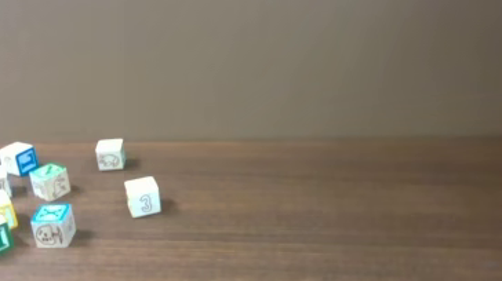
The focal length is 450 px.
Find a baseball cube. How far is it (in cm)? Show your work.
Pixel: (51, 218)
Edges: (32, 225), (75, 225)
Size in pixels = 75 - 32 = 43 px
Physical size ~ 3.8 cm
Distance = focal length * physical size / size in pixels = 450 * 3.8 / 43 = 39.8 cm
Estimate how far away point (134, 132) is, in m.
0.644
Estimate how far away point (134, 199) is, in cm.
45.4
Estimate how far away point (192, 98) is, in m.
0.619
